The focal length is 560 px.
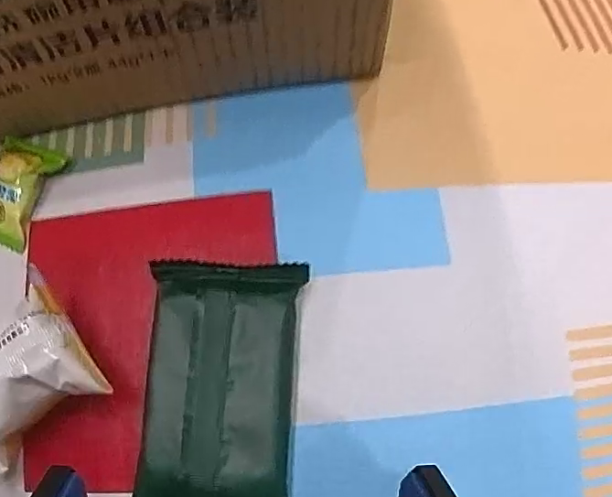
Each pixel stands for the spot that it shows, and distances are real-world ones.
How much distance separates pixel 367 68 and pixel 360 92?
11mm

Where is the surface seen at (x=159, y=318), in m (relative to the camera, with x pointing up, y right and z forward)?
(-0.023, -0.048, 0.181)

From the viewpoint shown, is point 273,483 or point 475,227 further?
point 475,227

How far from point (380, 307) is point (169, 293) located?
71mm

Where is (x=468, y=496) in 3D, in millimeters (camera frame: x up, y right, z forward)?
(-80, 56, 168)

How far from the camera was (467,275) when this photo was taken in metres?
0.196

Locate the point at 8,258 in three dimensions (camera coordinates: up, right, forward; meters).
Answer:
(-0.002, -0.117, 0.201)

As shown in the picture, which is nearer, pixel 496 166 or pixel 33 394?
pixel 33 394

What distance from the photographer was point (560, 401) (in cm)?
17.9

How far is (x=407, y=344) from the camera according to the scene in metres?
0.187

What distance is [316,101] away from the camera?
0.223 m

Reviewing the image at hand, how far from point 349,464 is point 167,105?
15.5 centimetres

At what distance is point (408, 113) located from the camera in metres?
0.221

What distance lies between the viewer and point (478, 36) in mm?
237

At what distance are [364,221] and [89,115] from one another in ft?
0.388

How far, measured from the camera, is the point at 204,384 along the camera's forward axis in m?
0.172

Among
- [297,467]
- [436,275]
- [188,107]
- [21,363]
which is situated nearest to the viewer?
[21,363]

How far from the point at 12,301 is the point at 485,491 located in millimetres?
185

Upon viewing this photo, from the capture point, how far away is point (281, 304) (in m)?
0.181

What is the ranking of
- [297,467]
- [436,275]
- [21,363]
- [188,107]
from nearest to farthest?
1. [21,363]
2. [297,467]
3. [436,275]
4. [188,107]

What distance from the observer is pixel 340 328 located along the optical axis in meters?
0.189

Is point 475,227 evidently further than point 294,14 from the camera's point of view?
Yes

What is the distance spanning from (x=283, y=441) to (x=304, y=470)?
0.015 m
